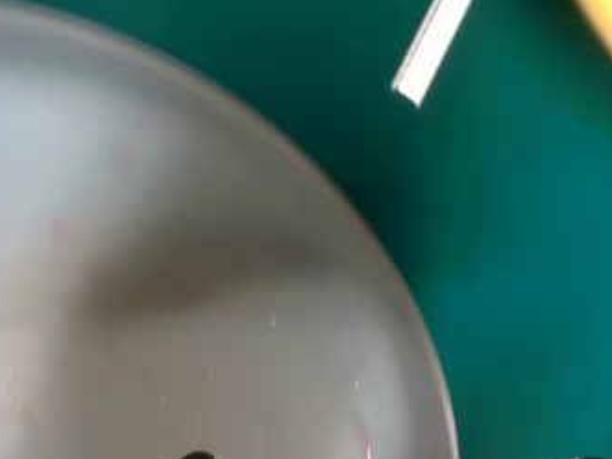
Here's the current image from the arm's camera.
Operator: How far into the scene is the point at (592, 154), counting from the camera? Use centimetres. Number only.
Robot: 12.2
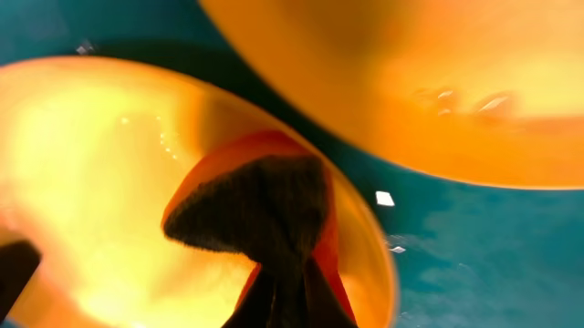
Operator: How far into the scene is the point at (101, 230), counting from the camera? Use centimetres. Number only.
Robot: 14.3
